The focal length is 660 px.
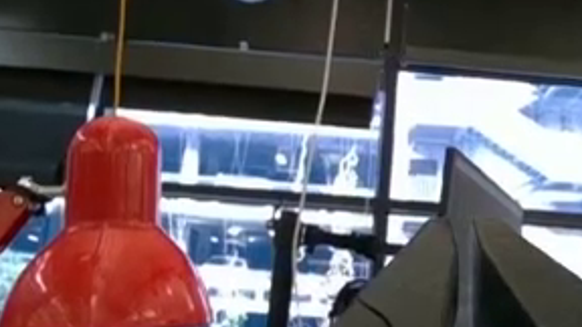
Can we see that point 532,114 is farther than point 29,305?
Yes

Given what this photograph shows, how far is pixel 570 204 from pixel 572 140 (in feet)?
1.24

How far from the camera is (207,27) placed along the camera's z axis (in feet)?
12.56

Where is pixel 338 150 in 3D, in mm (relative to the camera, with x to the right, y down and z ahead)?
(279, -76, 3736)

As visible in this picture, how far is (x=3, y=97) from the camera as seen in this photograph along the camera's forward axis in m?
3.79

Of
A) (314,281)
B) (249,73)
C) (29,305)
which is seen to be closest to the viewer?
(29,305)

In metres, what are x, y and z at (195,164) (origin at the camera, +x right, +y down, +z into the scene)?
(-0.524, 0.003, 3.813)

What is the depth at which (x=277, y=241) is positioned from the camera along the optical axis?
135.8 centimetres

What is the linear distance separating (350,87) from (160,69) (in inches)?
41.98

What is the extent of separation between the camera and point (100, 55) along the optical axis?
3.79 metres

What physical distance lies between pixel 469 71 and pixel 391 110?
518 mm

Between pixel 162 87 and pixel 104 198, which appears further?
pixel 162 87

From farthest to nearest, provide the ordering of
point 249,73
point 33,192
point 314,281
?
point 249,73 → point 314,281 → point 33,192

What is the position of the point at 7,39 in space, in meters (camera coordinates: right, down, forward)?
(-1.539, -0.688, 3.836)

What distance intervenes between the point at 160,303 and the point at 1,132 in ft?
11.95

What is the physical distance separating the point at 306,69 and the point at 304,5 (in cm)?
40.0

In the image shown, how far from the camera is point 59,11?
3.87 m

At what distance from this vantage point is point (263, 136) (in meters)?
3.80

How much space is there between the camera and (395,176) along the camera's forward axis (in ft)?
12.20

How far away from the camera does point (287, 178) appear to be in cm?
374.1

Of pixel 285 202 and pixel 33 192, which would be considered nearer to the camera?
pixel 33 192

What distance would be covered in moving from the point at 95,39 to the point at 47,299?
142.83 inches

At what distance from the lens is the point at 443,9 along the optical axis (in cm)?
373.4
